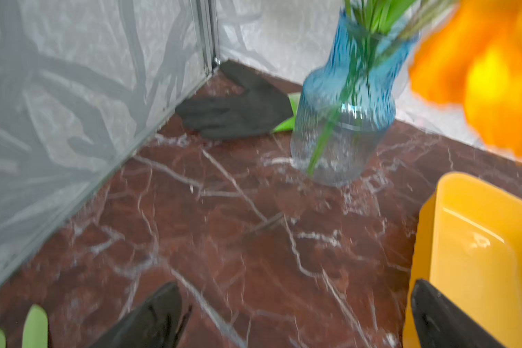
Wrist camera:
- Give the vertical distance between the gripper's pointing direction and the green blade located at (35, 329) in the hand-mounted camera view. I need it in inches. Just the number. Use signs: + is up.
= -4.8
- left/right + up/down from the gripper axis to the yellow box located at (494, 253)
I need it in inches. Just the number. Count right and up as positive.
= [10.9, -6.4]
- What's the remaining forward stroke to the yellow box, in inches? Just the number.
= 6.6
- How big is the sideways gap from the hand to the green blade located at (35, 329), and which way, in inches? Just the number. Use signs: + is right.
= -8.8
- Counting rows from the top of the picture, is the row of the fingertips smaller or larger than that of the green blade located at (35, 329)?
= smaller
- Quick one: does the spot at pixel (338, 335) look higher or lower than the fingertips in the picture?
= lower
